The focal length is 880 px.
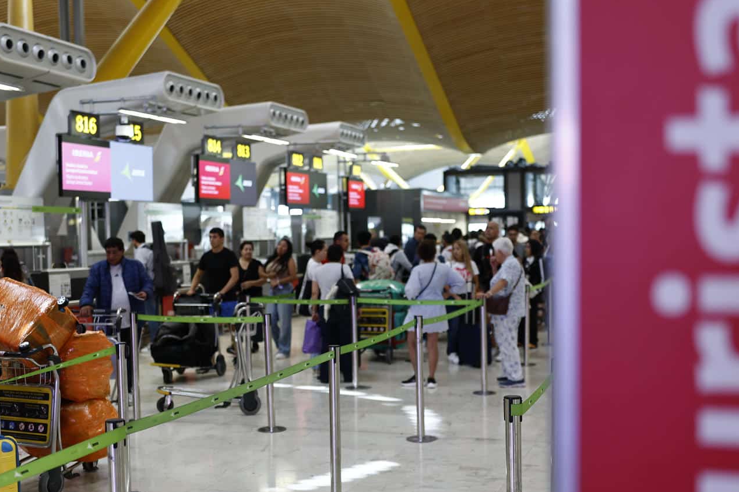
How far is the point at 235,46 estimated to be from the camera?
94.3 feet

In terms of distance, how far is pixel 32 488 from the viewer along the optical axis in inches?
225

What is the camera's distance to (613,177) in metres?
0.95

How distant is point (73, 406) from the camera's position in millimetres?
5788

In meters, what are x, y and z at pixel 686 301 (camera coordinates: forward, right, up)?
(0.93, 0.33, -0.06)

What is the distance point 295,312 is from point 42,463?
1427 cm

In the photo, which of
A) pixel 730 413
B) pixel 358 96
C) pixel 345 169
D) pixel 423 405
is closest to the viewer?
pixel 730 413

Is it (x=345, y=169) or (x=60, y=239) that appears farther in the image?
(x=345, y=169)

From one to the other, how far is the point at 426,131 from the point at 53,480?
34.5 m

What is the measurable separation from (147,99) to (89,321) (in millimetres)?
5800

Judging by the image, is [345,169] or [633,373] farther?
[345,169]

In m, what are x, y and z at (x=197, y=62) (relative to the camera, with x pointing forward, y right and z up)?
(29.57, -5.74, 6.14)

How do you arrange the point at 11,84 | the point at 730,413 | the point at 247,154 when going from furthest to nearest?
the point at 247,154 → the point at 11,84 → the point at 730,413

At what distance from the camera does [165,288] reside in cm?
1060

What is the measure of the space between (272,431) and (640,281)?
6.63 meters

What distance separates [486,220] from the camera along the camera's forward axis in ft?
148

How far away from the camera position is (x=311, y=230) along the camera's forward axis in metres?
23.4

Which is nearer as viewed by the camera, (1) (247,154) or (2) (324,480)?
(2) (324,480)

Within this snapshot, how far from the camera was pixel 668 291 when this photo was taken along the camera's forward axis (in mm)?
939

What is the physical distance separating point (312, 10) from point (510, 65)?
7.60m

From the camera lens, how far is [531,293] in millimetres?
10690

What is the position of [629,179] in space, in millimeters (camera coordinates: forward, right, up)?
(948, 275, 70)

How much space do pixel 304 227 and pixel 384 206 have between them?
6671 mm
